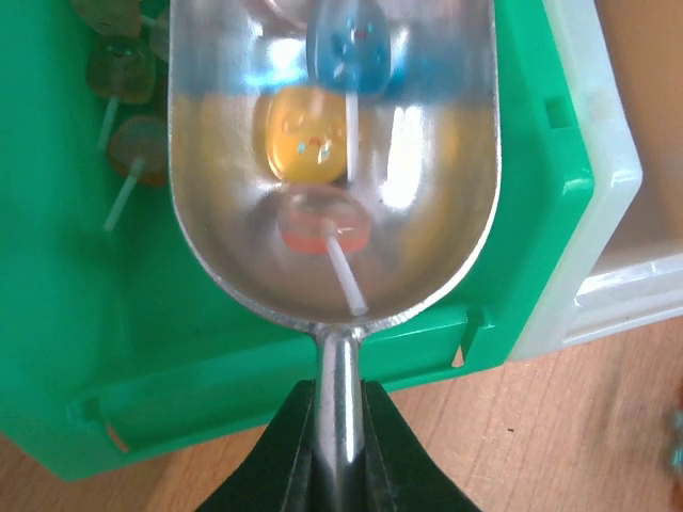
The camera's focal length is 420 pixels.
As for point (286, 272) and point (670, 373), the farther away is point (670, 373).
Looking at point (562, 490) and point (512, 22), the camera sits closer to point (512, 22).
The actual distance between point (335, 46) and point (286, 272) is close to 53 millimetres.
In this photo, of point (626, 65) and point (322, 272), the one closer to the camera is point (322, 272).
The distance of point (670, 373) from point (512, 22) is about 165 millimetres.
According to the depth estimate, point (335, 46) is 95 millimetres from the camera.
